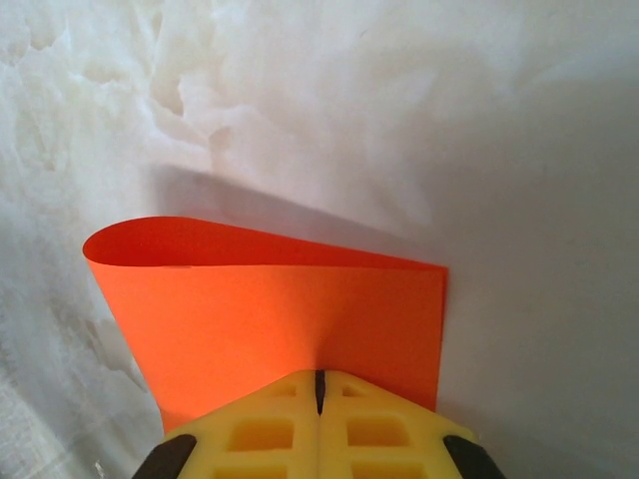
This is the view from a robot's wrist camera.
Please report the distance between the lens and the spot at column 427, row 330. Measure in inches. Roughly 2.9 inches from the viewpoint.
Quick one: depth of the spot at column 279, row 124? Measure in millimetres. I'd estimate 84 millimetres.
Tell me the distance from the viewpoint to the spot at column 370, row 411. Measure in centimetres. Estimated at 7.1 centimetres.
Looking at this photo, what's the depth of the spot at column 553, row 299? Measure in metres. Approximately 0.061 metres.
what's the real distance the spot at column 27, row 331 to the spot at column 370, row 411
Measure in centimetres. About 23.7 centimetres.
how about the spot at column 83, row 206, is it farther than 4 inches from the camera Yes.
